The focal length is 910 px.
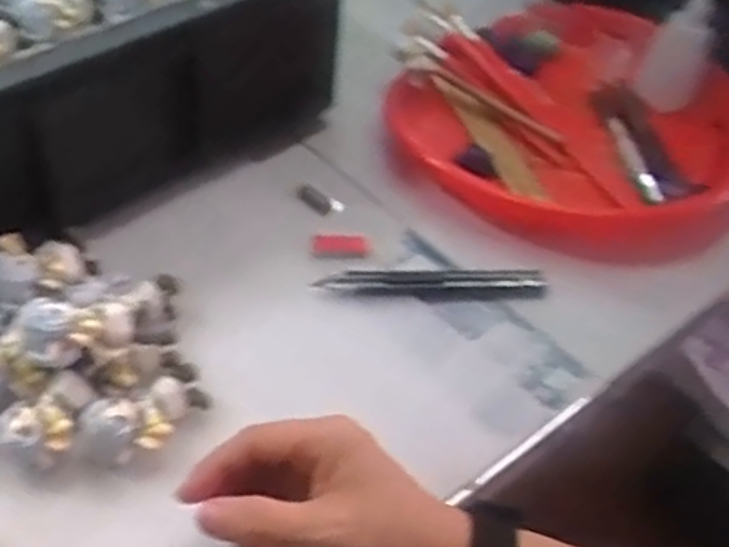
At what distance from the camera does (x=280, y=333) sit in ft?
1.690

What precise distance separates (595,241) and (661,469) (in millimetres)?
201

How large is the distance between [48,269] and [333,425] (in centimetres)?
17.5

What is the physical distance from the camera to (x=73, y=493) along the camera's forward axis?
0.431 m

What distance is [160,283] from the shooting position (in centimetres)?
50.1

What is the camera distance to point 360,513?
37.8 centimetres

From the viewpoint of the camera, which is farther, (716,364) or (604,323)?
(716,364)

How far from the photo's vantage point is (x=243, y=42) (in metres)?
0.519

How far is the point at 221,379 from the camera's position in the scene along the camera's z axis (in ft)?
1.585

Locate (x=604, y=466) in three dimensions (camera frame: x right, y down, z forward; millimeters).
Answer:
(174, 141, 667)

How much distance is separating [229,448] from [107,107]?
216 millimetres

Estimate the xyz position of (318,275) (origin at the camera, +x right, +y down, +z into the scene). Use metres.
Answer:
(-0.027, 0.001, 0.542)

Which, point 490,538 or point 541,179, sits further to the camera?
point 541,179

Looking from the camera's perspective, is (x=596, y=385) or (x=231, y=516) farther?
(x=596, y=385)

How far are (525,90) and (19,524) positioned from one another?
453mm

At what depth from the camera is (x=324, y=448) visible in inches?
15.51

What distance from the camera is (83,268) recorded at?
0.482 m

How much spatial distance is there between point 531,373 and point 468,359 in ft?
0.118

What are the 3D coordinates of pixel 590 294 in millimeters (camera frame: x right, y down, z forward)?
(138, 13, 564)

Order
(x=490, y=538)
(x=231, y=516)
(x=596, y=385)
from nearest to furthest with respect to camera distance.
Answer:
(x=231, y=516)
(x=490, y=538)
(x=596, y=385)

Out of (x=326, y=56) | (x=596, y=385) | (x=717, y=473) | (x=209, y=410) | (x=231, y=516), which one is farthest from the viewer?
(x=717, y=473)

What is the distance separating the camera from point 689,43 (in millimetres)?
693

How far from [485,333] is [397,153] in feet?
0.478
